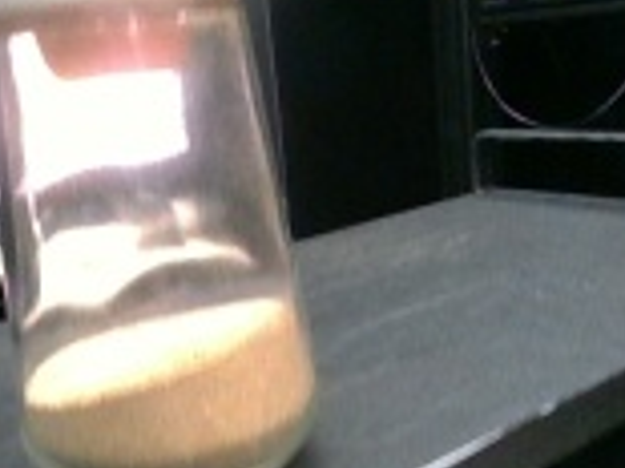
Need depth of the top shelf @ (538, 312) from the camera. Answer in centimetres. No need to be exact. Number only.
28
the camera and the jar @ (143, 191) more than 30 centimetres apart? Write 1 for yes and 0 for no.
0
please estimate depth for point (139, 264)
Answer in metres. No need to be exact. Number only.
0.16
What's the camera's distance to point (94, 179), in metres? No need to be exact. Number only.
0.16
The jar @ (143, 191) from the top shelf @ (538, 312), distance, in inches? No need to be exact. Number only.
6
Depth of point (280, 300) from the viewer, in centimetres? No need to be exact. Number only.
18
